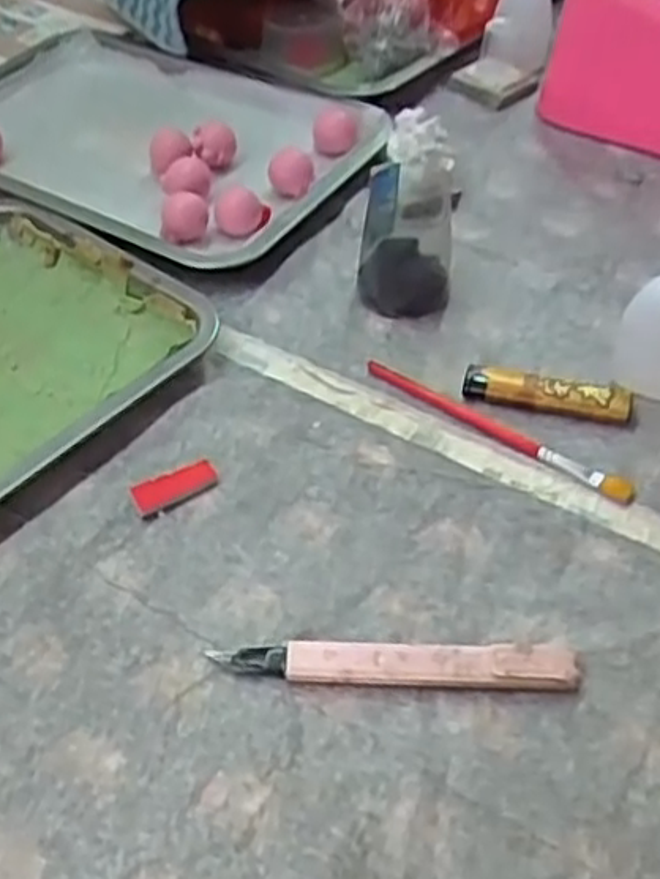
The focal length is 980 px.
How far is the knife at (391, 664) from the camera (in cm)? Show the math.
Edge pixels: (208, 659), (579, 664)
True span across the line of sight ≈ 14.7 cm
Span in pixels = √((579 − 208)² + (664 − 659)²) = 371 px
Depth = focal length × true span / span in pixels = 980 × 14.7 / 371 = 38.8 cm
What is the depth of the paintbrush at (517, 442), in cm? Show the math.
Edge pixels: (367, 365), (634, 498)
True span across the line of sight ≈ 14.5 cm
Span in pixels = √((634 − 367)² + (498 − 365)²) = 298 px
Depth = focal length × true span / span in pixels = 980 × 14.5 / 298 = 47.7 cm
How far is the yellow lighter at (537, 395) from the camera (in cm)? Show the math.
Edge pixels: (463, 381), (632, 408)
True span across the line of sight ≈ 8.4 cm
Span in pixels = √((632 − 463)² + (408 − 381)²) = 171 px
Depth = focal length × true span / span in pixels = 980 × 8.4 / 171 = 48.1 cm
